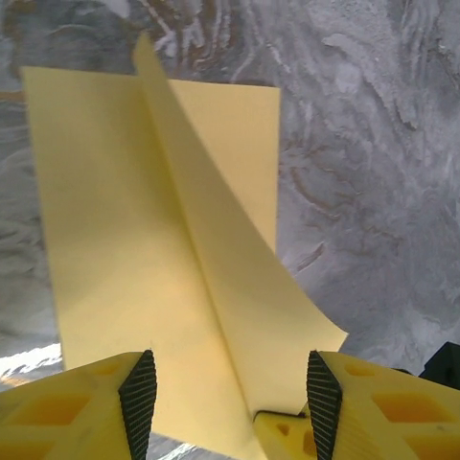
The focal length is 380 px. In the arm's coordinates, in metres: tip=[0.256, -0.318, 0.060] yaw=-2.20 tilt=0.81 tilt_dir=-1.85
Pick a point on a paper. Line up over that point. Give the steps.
Paper: at (141, 283)
Spot straight below the gripper: (132, 315)
Offset right in the picture ~ 0.004 m
Offset up in the picture ~ 0.010 m
Picture right, in the arm's axes = (cos(yaw), sin(yaw)) = (cos(-2.20), sin(-2.20)) = (-0.589, -0.808)
Picture up, in the arm's axes = (-sin(yaw), cos(yaw)) = (0.808, -0.589)
Move = offset right * picture right + offset up * picture up = 0.004 * (-0.589, -0.808) + 0.010 * (0.808, -0.589) = (0.006, -0.009) m
New position = tip + move = (0.256, -0.318) + (0.006, -0.009) = (0.262, -0.327) m
Distance to move = sqrt(0.006**2 + (-0.009)**2) = 0.011 m
Already lined up (within 0.02 m)? 0.011 < 0.02, so yes
